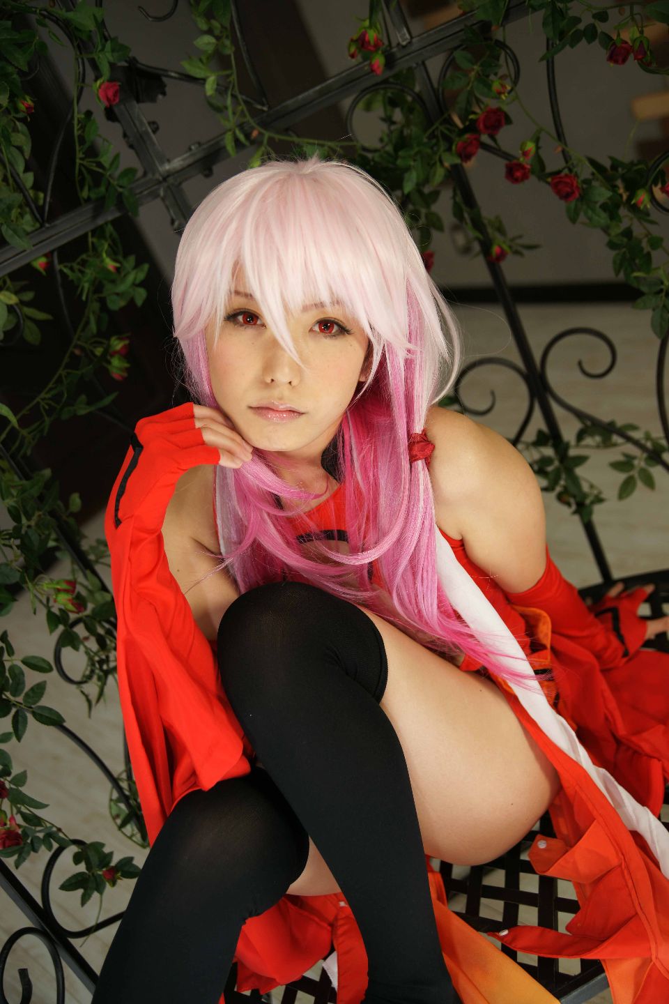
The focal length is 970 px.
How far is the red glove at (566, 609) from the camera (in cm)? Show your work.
Edge pixels: (509, 597), (644, 643)
True size ~ 15.1 cm
Apparent size = sqrt((644 - 509)**2 + (643 - 597)**2) = 143 px
Distance = focal length * true size / apparent size = 970 * 15.1 / 143 = 102.4 cm
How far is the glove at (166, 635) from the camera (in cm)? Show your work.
Edge pixels: (149, 417), (191, 792)
True size ~ 31.4 cm
Apparent size = sqrt((191 - 149)**2 + (792 - 417)**2) = 377 px
Distance = focal length * true size / apparent size = 970 * 31.4 / 377 = 80.8 cm
